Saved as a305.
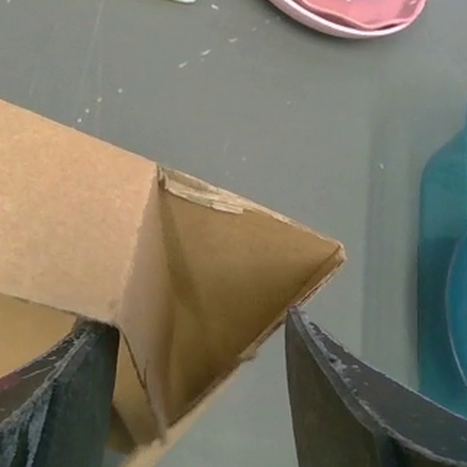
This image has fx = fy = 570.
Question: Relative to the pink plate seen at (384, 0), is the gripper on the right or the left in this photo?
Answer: left

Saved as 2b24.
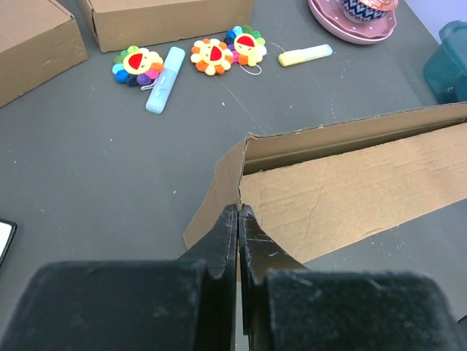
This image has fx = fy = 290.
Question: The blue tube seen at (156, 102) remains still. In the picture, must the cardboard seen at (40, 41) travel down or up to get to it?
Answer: down

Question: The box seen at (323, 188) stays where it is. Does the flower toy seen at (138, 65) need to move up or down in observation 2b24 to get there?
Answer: down

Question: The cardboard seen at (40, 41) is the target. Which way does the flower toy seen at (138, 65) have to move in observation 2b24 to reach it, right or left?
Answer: left

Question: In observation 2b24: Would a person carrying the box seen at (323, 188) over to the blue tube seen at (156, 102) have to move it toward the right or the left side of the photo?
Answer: left

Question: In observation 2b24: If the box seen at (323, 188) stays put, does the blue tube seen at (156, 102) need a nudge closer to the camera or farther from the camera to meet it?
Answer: closer

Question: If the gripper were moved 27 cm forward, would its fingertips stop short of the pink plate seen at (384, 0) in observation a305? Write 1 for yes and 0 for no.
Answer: 1

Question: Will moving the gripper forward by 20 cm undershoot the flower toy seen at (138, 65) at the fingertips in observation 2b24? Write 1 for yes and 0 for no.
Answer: 1

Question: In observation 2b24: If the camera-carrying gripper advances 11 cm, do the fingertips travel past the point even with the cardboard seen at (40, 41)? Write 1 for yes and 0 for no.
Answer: 0

